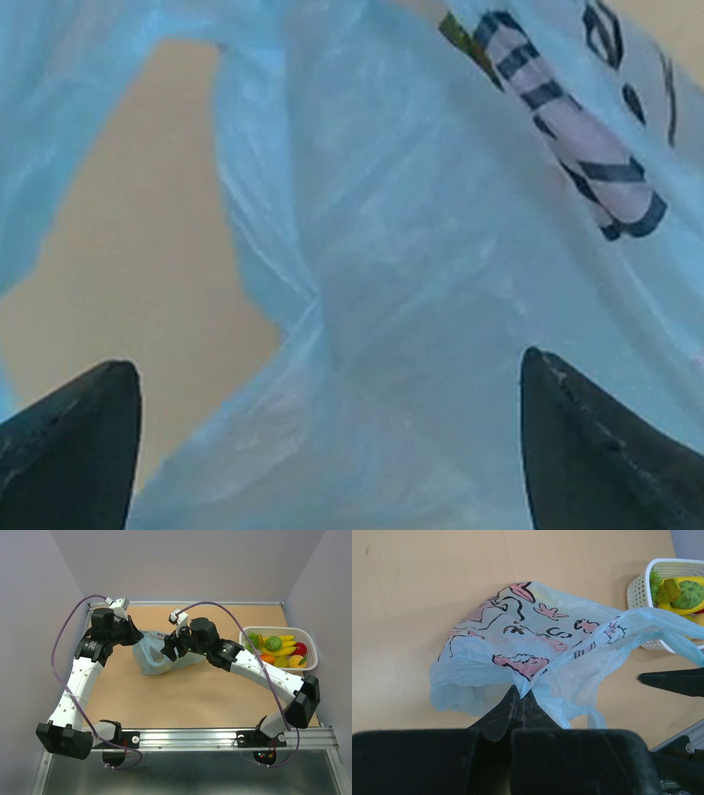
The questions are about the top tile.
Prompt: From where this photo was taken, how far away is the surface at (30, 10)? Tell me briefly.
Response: 17.1 cm, roughly.

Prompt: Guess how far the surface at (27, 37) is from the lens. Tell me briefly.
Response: 17.2 cm or so.

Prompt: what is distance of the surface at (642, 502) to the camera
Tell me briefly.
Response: Approximately 8.9 cm.

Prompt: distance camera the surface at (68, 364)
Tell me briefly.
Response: Depth: 43.8 cm.

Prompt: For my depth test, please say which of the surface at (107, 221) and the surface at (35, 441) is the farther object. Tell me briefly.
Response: The surface at (107, 221) is deeper.

